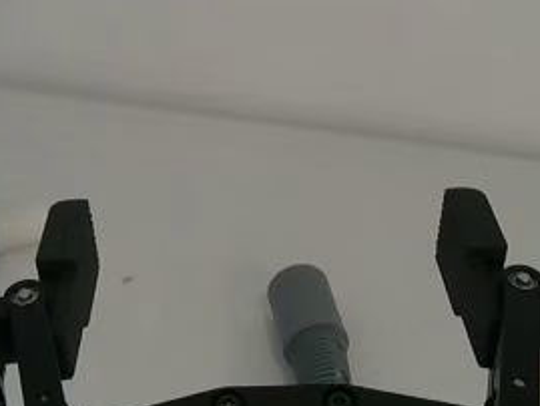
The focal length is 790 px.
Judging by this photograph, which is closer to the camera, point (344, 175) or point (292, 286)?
point (292, 286)

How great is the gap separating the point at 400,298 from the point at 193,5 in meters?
0.204

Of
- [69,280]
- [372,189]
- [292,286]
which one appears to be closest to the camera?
[69,280]

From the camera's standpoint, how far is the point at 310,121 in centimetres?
48.6

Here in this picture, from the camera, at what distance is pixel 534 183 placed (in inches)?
18.04

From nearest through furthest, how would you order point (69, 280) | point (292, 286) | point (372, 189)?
point (69, 280) < point (292, 286) < point (372, 189)

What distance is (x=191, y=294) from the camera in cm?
36.8

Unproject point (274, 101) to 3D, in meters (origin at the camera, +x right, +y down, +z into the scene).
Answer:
(0.002, -0.062, 0.481)

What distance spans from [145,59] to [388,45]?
0.146 meters

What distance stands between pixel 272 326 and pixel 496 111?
0.659 feet

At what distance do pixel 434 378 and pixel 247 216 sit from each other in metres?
0.129

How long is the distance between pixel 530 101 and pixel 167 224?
220 millimetres

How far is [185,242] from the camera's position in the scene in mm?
397

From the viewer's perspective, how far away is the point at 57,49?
0.479 metres

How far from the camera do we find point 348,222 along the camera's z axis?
418 mm

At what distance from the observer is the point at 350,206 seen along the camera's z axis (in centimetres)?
42.9

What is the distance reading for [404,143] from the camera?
48.1 cm

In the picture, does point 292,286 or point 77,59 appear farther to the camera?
point 77,59

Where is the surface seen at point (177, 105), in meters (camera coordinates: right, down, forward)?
(-0.058, -0.062, 0.493)

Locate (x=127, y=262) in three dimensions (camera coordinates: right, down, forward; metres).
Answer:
(-0.069, 0.028, 0.382)

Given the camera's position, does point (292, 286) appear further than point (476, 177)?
No

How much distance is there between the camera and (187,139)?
1.535 ft

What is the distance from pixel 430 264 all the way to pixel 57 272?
0.271 m
